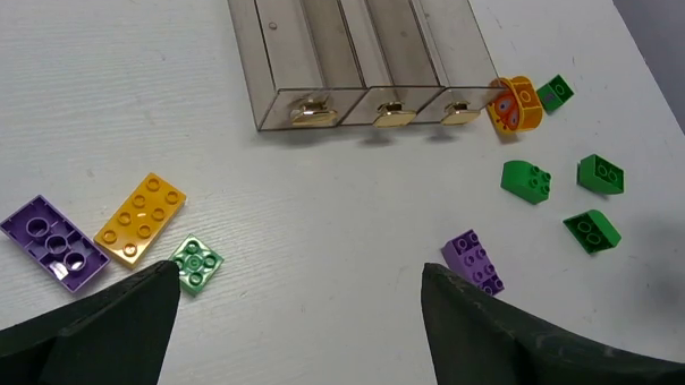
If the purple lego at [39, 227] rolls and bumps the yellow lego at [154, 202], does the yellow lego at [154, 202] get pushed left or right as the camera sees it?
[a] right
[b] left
[a] right
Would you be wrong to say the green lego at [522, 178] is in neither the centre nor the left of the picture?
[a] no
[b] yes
[a] no
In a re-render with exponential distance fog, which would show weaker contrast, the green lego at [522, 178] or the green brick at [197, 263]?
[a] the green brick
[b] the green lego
[b] the green lego
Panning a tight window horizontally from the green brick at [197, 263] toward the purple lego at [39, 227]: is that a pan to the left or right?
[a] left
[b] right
[a] left
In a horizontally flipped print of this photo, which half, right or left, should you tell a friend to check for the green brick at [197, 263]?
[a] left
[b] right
[b] right
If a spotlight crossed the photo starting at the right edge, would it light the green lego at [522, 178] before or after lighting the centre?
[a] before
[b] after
[a] before
